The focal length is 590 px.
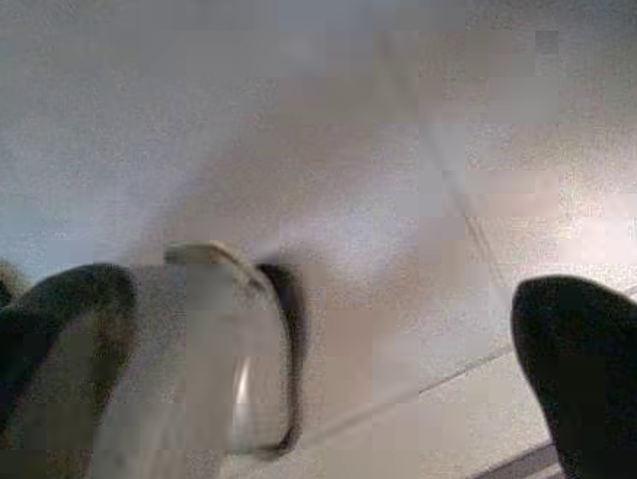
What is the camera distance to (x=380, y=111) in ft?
1.988

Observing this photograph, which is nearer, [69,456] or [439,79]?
[69,456]

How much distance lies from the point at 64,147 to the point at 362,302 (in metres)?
0.348

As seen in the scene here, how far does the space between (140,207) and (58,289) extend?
0.537 m

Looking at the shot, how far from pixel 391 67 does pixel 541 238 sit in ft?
0.763

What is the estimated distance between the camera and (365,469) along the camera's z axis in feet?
2.057

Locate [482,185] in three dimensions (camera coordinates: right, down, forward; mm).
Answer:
(167, -55, 615)

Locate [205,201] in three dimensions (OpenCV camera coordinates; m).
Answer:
(-0.116, -0.039, 0.599)

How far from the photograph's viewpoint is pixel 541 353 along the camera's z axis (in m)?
0.097

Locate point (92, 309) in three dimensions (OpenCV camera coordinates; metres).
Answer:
(-0.033, 0.010, 0.083)

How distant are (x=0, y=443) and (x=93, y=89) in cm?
59.7

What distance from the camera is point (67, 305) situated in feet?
0.259

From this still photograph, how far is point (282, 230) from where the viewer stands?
60.5cm

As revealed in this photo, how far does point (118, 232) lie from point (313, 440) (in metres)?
0.298

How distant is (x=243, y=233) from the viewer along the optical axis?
604 millimetres

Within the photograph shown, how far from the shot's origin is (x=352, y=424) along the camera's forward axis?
62.2cm

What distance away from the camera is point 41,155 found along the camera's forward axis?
1.953ft

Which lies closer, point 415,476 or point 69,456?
point 69,456

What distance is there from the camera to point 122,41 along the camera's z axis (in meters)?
0.591

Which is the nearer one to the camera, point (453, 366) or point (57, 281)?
point (57, 281)

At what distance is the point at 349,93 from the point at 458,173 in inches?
5.45
